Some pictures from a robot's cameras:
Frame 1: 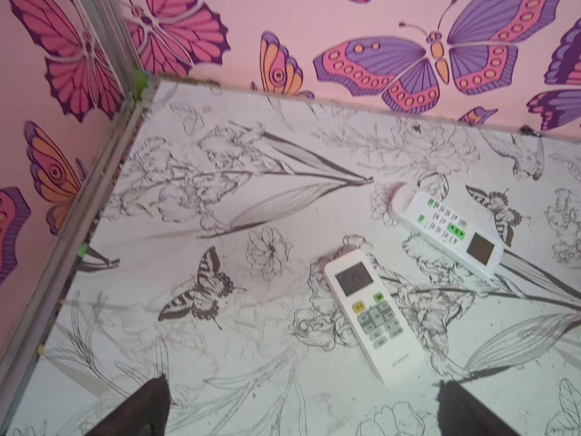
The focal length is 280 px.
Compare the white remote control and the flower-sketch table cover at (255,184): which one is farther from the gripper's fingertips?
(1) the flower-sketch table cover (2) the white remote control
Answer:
1
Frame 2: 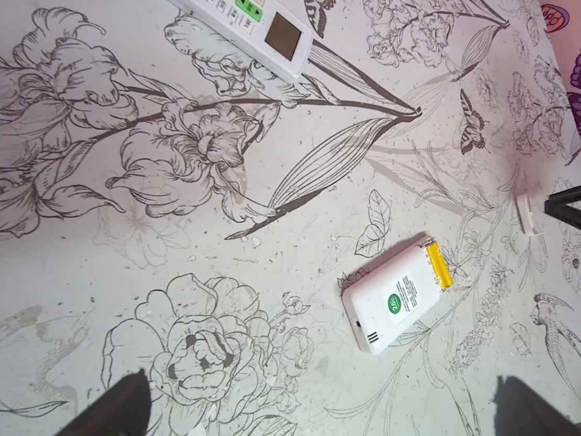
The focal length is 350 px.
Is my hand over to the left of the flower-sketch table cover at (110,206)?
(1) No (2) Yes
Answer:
1
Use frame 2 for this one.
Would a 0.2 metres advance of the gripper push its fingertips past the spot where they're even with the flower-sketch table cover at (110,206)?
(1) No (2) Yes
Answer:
2
